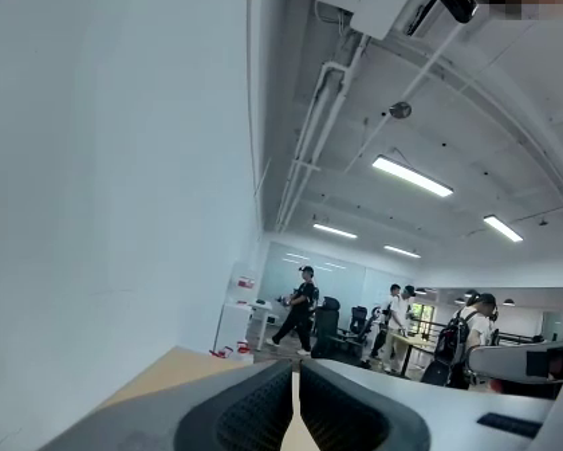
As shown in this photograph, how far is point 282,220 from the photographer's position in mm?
4277

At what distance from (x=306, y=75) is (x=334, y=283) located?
143.97 inches

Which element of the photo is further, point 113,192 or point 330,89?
point 330,89

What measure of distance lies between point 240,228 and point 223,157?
3.415 feet

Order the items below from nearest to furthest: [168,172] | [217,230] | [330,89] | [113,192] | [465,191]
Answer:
1. [113,192]
2. [168,172]
3. [217,230]
4. [330,89]
5. [465,191]

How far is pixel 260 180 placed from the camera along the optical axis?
7.876ft

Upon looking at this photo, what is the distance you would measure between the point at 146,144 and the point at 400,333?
3922mm

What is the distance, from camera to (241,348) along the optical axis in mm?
1573

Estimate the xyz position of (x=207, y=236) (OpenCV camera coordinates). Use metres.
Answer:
(-0.392, 0.053, 1.040)

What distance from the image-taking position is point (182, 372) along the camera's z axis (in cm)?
58.6

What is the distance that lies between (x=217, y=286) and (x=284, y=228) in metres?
2.954

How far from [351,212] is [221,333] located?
3785mm

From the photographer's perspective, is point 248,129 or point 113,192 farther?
point 248,129

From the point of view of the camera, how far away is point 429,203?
358.1 cm

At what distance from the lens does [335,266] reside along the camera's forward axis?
4.204m

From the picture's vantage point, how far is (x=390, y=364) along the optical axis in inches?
104.73

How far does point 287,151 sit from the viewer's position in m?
3.299

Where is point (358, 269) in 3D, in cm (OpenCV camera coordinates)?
(169.4, 92.6, 417.9)

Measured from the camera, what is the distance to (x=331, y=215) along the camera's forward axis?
4.518 meters

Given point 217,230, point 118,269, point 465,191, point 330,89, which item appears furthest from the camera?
point 465,191

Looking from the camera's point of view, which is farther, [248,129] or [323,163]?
[323,163]

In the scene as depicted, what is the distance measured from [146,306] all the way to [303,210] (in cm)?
412.1

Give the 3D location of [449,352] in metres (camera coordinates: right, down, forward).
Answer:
(1.560, 1.103, 1.283)
